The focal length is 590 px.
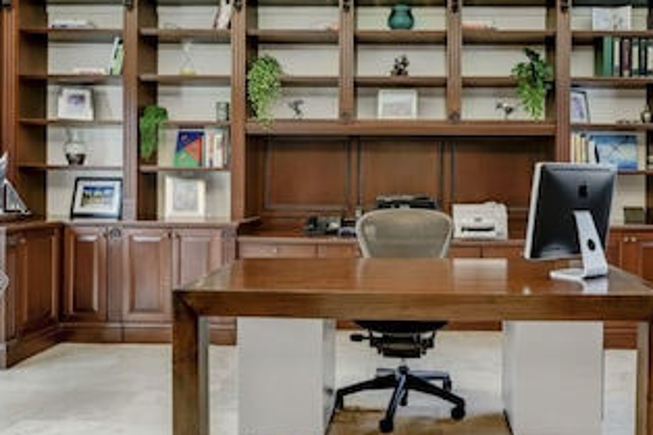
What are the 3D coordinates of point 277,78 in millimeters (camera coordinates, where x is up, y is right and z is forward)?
(1019, -329, 4328)

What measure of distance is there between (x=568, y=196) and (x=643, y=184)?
2.58 meters

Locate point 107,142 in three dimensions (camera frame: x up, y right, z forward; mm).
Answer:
(601, -1671, 4889)

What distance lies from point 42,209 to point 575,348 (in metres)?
4.12

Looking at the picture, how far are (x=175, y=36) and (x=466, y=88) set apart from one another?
2.24 metres

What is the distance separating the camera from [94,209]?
190 inches

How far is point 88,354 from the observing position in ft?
14.0

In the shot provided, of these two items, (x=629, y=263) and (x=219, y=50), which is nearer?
(x=629, y=263)

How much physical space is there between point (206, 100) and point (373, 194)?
1.49 metres

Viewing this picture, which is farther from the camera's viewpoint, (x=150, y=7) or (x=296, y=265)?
(x=150, y=7)

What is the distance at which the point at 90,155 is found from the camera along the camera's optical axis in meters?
4.92

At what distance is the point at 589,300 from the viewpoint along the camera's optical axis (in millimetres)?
1973

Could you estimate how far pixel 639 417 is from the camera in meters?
2.09

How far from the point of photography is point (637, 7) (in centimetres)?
417

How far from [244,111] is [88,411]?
2.20 meters

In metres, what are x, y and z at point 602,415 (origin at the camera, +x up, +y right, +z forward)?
(-0.92, 1.29, 2.66)

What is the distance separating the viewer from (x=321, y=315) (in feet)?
6.92

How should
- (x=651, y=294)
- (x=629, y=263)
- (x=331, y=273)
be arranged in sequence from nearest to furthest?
(x=651, y=294), (x=331, y=273), (x=629, y=263)

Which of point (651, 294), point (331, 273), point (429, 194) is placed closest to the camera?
point (651, 294)

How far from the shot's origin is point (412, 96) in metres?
4.36

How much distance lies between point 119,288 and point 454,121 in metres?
2.68

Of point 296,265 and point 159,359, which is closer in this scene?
point 296,265

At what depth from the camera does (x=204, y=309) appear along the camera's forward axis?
2.22 metres
